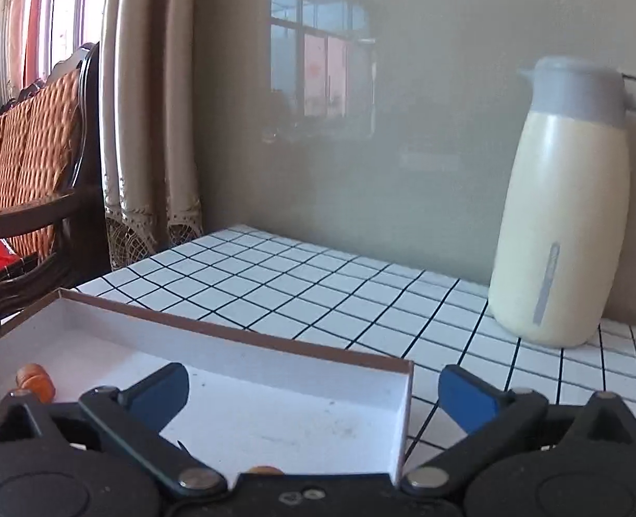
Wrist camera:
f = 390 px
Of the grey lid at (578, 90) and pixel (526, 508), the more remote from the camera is the grey lid at (578, 90).
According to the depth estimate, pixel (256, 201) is 26 inches from the camera.
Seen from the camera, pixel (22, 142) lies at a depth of 38 inches.
